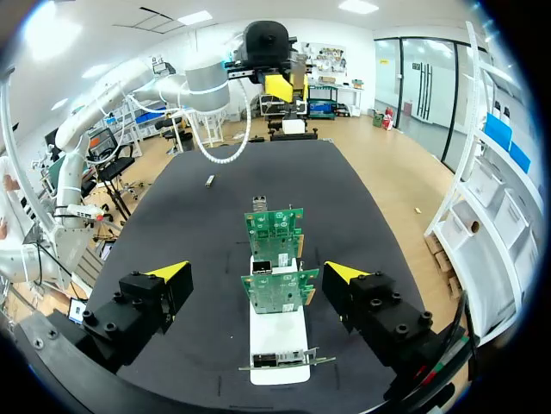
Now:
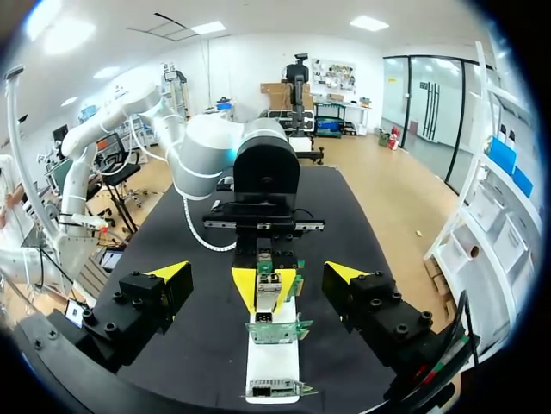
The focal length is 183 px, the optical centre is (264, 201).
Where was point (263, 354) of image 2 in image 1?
[267, 325]
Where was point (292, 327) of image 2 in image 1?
[295, 282]
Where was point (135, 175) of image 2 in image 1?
[130, 168]
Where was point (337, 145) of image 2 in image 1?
[330, 126]
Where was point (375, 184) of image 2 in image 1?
[371, 163]
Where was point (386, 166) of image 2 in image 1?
[382, 145]
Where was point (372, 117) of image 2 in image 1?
[365, 99]
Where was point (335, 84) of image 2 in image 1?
[326, 67]
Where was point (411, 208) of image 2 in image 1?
[409, 186]
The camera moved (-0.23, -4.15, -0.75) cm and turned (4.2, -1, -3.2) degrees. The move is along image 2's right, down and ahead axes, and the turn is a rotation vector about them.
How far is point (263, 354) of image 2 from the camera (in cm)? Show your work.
Match in image 1: (267, 325)
Lens distortion: too large to triangulate
Depth ~ 20.6 cm
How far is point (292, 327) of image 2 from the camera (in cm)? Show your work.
Match in image 1: (295, 282)
Lens distortion: too large to triangulate
Depth ~ 14.6 cm
